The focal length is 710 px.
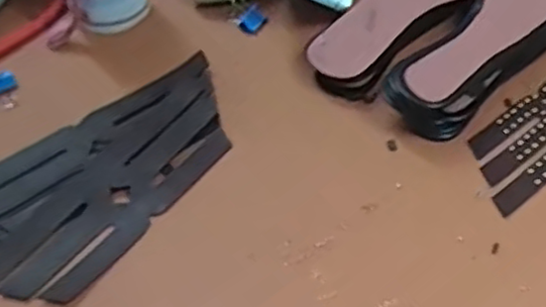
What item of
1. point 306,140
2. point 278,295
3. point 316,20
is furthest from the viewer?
point 316,20

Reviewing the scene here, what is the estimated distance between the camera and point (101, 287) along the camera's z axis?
488mm

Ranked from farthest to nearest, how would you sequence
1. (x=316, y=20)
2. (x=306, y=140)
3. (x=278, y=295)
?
1. (x=316, y=20)
2. (x=306, y=140)
3. (x=278, y=295)

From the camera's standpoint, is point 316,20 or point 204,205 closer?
point 204,205

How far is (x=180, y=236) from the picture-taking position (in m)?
0.498

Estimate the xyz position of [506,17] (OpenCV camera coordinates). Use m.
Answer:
(0.190, -0.111, 0.559)

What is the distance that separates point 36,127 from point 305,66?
229 millimetres

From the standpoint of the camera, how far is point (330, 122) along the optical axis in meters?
0.562

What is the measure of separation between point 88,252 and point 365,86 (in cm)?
24.4

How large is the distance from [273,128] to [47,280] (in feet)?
0.613

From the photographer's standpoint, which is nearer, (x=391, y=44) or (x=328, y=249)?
(x=328, y=249)

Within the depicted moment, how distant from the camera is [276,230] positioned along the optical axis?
1.621ft

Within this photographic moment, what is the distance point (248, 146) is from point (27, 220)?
0.159 metres

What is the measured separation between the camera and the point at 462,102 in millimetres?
526

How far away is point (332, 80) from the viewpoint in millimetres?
575

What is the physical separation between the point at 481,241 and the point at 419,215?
48 millimetres

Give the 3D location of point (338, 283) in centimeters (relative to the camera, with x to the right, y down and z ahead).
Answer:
(4.4, 8.8, 47.9)

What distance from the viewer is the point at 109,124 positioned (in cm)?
57.1

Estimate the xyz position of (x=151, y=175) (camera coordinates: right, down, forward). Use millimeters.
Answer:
(-87, 16, 545)

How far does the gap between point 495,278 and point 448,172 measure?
93 mm

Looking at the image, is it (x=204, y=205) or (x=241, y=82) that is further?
(x=241, y=82)

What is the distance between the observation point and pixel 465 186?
0.517 metres

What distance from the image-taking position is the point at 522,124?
1.791 feet
